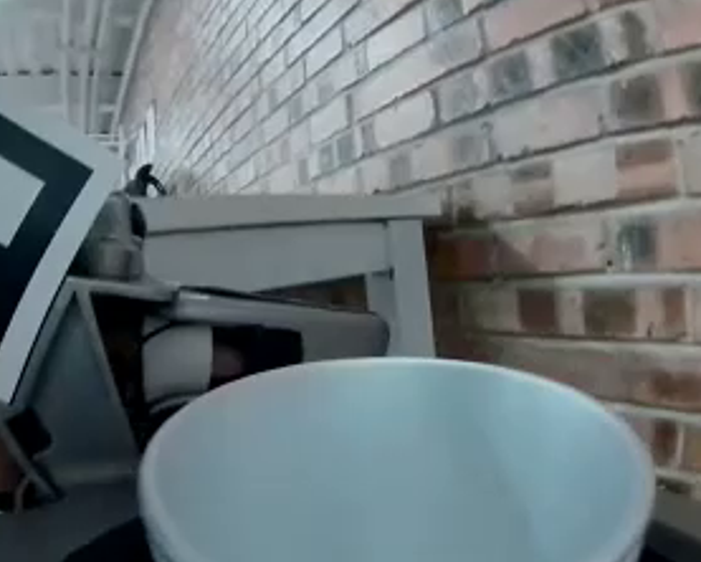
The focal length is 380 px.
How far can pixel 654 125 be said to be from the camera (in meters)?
0.230

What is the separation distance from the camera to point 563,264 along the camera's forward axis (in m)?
0.312

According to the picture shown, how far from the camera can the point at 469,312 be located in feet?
1.338

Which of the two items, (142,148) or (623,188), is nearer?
(623,188)

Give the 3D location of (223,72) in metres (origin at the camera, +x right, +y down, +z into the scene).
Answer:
(-0.344, -0.547, 0.936)

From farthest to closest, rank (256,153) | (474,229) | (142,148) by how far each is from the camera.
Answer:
(142,148)
(256,153)
(474,229)

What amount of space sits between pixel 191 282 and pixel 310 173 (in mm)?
423

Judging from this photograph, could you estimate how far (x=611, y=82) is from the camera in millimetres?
251

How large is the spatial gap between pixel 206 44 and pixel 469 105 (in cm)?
102.0

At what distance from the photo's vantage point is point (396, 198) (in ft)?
1.192

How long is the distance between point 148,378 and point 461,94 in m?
0.396

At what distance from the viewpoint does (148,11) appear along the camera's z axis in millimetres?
1913

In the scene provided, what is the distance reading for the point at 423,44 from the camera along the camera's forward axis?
1.335 feet

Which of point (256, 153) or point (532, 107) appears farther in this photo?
point (256, 153)

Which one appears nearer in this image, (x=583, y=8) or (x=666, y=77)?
(x=666, y=77)

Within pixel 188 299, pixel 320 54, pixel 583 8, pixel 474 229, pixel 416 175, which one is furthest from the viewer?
pixel 320 54

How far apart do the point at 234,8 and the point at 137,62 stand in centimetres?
182.7

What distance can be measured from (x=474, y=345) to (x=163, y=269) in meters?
0.318

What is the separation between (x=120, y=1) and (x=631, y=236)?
336.2cm

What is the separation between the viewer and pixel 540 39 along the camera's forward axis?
0.294m

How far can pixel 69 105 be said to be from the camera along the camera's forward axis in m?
3.354

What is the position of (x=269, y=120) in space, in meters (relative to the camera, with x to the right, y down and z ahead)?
(-0.168, -0.323, 0.745)

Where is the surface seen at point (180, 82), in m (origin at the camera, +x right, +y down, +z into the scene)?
(-0.640, -0.728, 1.299)
